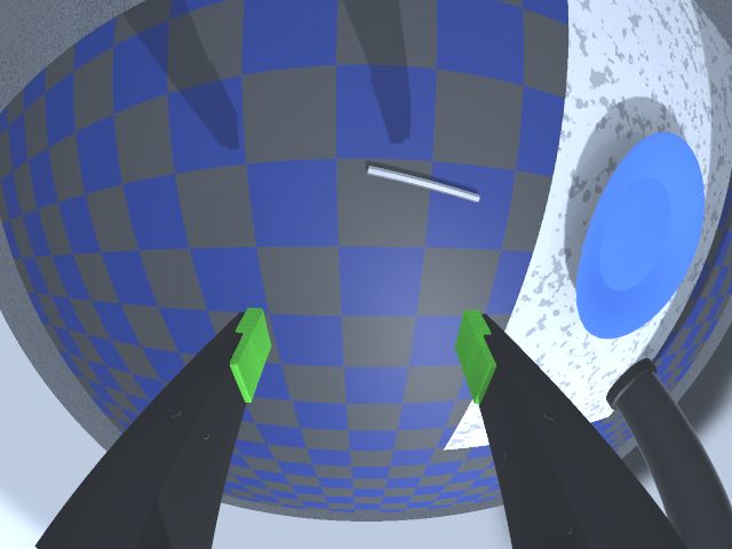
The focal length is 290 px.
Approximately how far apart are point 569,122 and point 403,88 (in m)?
0.107

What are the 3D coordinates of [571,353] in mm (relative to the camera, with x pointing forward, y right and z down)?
(227, 204, 79)

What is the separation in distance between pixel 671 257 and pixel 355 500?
1.957 feet

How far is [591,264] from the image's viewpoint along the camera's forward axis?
0.548 feet

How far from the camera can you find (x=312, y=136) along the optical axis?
0.142m

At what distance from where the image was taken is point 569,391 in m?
0.261

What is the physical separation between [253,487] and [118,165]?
0.555 m

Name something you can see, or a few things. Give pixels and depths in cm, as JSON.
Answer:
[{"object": "plate", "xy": [641, 237], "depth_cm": 16.1}]

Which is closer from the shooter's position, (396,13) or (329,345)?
(396,13)

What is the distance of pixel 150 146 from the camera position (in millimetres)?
137

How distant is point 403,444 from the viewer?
0.969 feet

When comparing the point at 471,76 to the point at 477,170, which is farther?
the point at 477,170

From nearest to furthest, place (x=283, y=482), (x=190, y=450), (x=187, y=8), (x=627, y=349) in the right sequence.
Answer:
(x=190, y=450), (x=187, y=8), (x=627, y=349), (x=283, y=482)

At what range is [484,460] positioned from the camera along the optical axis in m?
0.337

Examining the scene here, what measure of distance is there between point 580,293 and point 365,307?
157mm

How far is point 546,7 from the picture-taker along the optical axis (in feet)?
0.306

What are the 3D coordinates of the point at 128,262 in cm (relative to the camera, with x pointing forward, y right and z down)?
(17.8, -19.3, -1.0)

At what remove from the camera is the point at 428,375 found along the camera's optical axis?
0.232 metres
